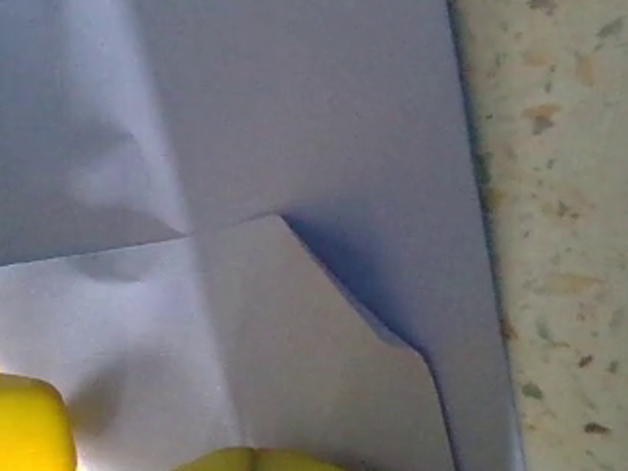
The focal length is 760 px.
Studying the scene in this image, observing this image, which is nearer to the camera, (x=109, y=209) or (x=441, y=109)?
(x=441, y=109)

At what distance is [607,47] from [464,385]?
3.5 centimetres

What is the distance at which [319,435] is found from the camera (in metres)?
0.093

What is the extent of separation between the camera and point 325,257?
0.090 metres

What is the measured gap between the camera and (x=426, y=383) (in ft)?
0.265

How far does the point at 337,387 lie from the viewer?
0.090 meters

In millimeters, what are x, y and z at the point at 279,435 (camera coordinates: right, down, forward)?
(-5, 26, 98)

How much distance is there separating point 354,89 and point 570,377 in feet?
0.122

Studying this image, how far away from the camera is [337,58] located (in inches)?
3.38

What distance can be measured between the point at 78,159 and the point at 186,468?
2.55 inches

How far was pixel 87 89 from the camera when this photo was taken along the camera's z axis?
0.407ft

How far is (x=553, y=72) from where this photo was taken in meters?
0.069

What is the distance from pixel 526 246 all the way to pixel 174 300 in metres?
0.056

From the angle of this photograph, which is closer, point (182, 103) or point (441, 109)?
point (441, 109)

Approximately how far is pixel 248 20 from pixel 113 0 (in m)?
0.033

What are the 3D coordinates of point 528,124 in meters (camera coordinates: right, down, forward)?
(0.020, -0.010, 0.071)

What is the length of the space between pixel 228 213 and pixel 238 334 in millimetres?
16

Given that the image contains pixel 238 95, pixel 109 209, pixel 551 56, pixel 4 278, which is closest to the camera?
pixel 551 56

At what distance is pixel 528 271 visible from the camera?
2.87 inches

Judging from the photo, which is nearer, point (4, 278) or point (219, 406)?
point (219, 406)

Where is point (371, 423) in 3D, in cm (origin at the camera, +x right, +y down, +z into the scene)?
(0.6, 2.1, 8.7)

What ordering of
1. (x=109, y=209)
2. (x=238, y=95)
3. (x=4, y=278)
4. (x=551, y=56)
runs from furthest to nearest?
1. (x=4, y=278)
2. (x=109, y=209)
3. (x=238, y=95)
4. (x=551, y=56)

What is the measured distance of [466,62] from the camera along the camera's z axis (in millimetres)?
75
